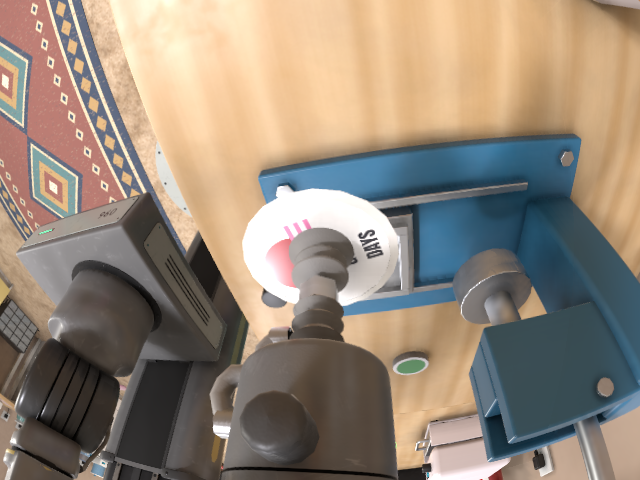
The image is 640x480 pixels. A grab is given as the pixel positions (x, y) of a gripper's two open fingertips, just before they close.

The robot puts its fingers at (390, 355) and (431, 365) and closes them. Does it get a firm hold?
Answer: Yes

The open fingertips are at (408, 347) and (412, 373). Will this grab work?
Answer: Yes

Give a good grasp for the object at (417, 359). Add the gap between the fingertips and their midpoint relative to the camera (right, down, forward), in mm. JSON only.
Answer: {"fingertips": [[385, 365], [434, 356]], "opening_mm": 73, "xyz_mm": [128, 173, 426]}

